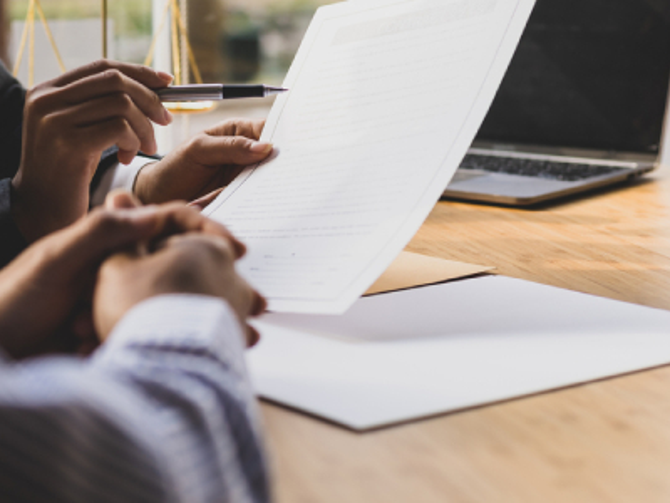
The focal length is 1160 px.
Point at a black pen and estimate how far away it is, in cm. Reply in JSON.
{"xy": [216, 91], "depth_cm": 88.2}
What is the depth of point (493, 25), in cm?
71.7
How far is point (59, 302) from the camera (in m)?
0.548
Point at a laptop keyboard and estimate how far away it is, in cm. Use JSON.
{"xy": [536, 168], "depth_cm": 121.4}
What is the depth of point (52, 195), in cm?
94.8
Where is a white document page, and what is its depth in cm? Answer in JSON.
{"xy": [468, 347], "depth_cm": 60.8}
